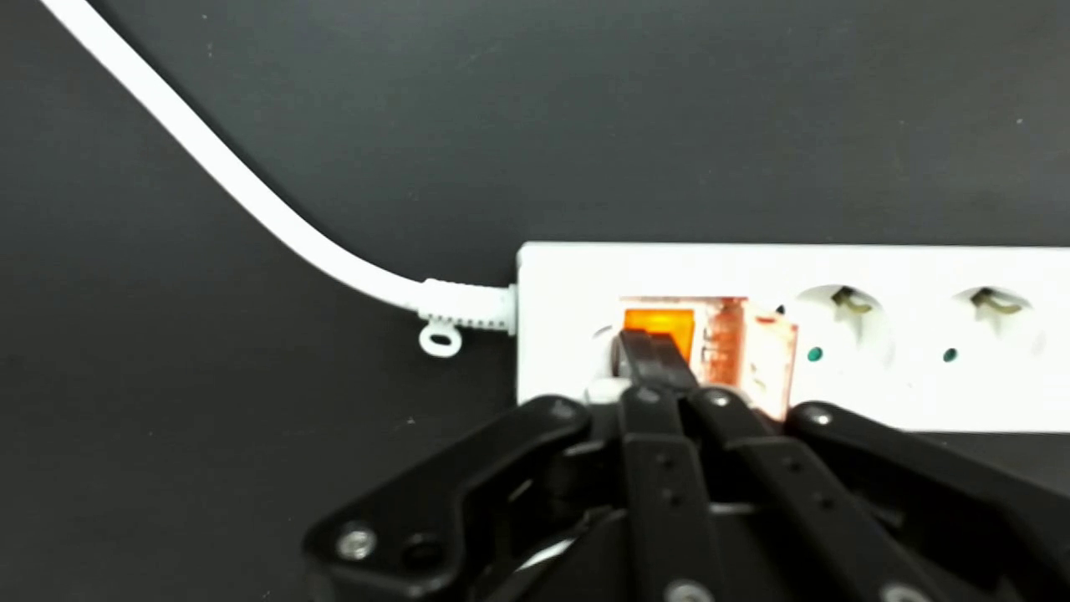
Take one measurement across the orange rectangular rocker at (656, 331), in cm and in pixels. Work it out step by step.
Physical size ≈ 2.1 cm
Edge pixels: (624, 328), (693, 336)
Size in the image = √((693 − 624)² + (336 − 328)²) = 69 px
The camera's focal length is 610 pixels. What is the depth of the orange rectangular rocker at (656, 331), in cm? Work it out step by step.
Depth = focal length × physical size ÷ size in the image = 610 × 2.1 ÷ 69 = 18.6 cm
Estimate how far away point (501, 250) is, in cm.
19.9
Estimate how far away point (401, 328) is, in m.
0.20
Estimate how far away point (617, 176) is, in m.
0.20
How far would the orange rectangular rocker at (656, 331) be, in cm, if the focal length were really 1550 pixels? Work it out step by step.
Depth = focal length × physical size ÷ size in the image = 1550 × 2.1 ÷ 69 = 47.2 cm
